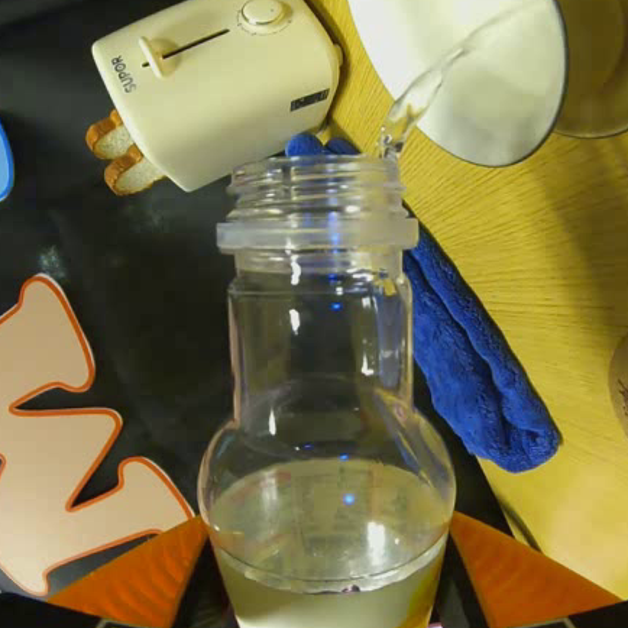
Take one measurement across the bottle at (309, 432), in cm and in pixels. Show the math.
Physical size ~ 4.8 cm
Edges: (208, 447), (423, 416)
Size in the image = sqrt((423 - 208)**2 + (447 - 416)**2) = 217 px
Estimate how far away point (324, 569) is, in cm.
8.5
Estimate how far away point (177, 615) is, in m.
0.08
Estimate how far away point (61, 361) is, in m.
0.45
